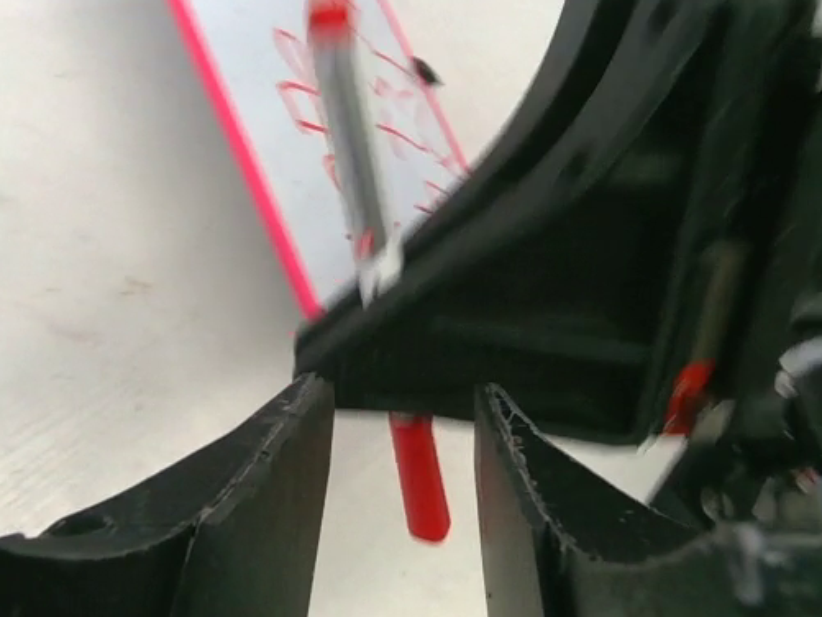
Operator: Advance the TCP 2.2 inches along its approach direction: would it remain short of the red-ended marker at (376, 243)?
Robot: no
